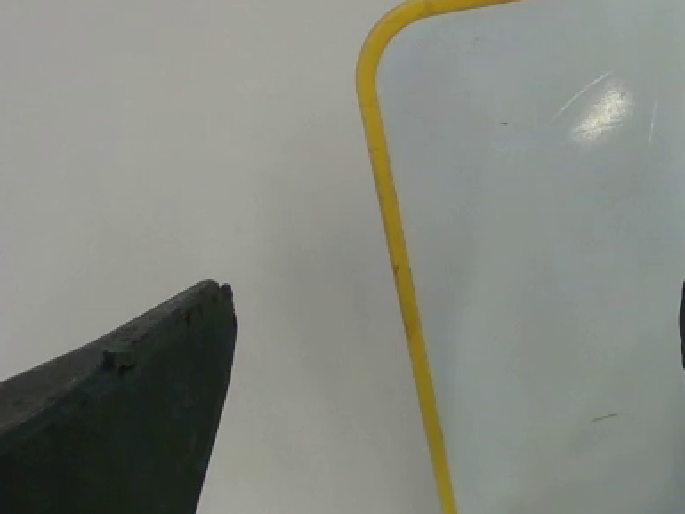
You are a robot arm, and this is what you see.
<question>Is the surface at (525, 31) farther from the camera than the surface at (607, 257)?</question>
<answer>No.</answer>
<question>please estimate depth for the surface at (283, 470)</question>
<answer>0.417 m.</answer>
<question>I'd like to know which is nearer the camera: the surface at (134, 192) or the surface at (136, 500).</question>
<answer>The surface at (136, 500).</answer>
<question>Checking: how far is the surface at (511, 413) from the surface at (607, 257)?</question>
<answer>0.071 m.</answer>
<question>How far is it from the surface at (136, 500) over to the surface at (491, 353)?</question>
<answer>0.186 m.</answer>
